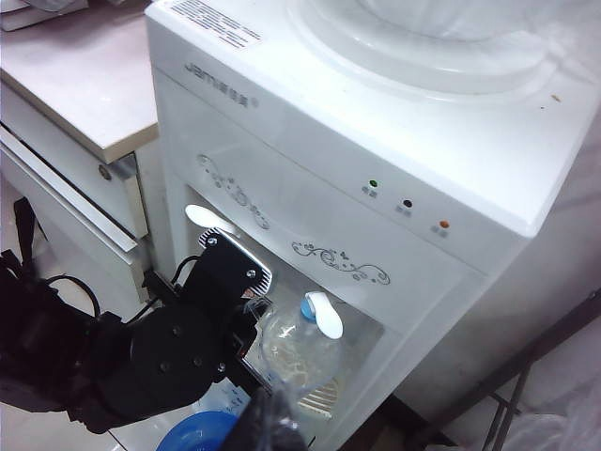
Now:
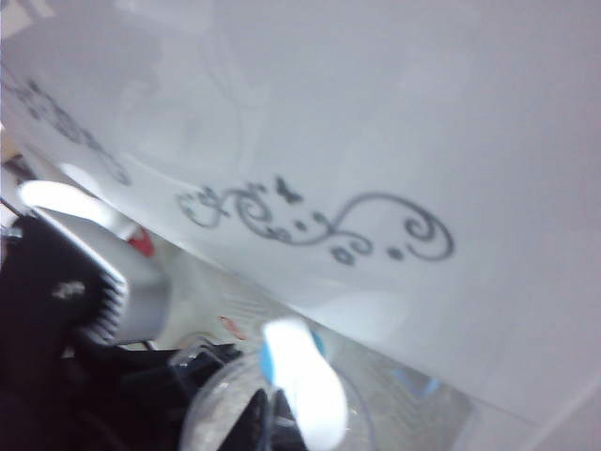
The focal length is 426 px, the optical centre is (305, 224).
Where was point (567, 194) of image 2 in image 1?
[415, 278]
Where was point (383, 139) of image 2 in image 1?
[378, 255]
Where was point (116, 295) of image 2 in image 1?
[265, 275]
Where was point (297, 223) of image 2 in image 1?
[343, 264]
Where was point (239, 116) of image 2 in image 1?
[337, 234]
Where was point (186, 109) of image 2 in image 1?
[317, 225]
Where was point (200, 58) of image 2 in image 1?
[331, 219]
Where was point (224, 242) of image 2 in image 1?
[307, 261]
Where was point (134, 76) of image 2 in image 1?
[301, 209]
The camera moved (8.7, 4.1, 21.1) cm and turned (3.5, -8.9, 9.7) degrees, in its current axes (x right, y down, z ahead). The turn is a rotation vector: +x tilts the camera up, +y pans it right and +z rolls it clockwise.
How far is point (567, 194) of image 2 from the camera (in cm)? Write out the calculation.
Match in image 1: (415, 278)
Lens distortion: small
Without the rotation = (415, 278) rotated by (-3.5, 8.9, -9.7) degrees = (501, 282)
Disparity in y = 282 − 194 = 88 px
Pixels from centre = 282 − 224 = 58 px
Depth = (focal length × move down − pixels from centre × move ahead) / disparity = (426 × 4.1 − 58 × 21.1) / 88 = (1746.6 − 1223.8) / 88 = 522.8 / 88 = 5.9 cm
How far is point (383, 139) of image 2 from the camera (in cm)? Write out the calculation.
Match in image 1: (378, 255)
Lens distortion: small
Without the rotation = (378, 255) rotated by (-3.5, 8.9, -9.7) degrees = (456, 264)
Disparity in y = 264 − 139 = 125 px
Pixels from centre = 264 − 224 = 40 px
Depth = (focal length × move down − pixels from centre × move ahead) / disparity = (426 × 4.1 − 40 × 21.1) / 125 = (1746.6 − 844) / 125 = 902.6 / 125 = 7.2 cm
